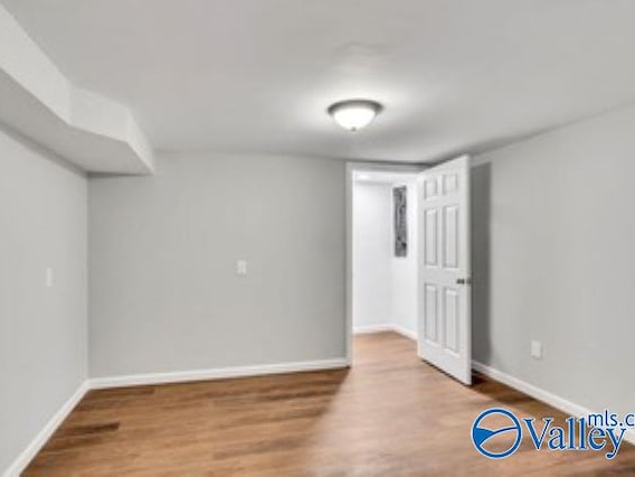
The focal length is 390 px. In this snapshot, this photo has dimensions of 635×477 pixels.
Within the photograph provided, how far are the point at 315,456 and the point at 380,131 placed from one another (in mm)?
2314

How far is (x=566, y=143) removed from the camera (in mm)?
2951

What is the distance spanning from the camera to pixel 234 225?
12.3ft

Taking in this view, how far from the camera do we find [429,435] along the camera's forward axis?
102 inches

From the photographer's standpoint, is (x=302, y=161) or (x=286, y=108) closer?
(x=286, y=108)

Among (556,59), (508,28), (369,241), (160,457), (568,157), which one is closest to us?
(508,28)

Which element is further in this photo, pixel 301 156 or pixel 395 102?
pixel 301 156

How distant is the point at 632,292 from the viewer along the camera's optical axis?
2.52m

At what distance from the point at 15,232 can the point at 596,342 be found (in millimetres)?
3784

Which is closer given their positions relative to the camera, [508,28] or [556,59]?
[508,28]

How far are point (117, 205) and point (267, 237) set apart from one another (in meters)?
1.40

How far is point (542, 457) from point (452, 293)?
155 centimetres

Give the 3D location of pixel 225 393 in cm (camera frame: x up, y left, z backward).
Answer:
(-133, 80, -330)

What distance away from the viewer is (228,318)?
146 inches

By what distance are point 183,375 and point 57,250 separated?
1.60m

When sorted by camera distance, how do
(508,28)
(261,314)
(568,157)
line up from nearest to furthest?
(508,28)
(568,157)
(261,314)

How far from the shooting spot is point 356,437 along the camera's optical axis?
257 cm

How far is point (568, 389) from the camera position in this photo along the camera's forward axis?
9.69ft

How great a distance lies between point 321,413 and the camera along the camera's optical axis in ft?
9.57

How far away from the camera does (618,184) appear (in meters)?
2.59

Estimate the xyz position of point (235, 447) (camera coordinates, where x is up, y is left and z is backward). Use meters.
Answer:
(-1.32, 0.52, -2.44)

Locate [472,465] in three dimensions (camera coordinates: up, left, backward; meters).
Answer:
(-1.31, -0.89, -2.26)

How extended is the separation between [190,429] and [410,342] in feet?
10.4
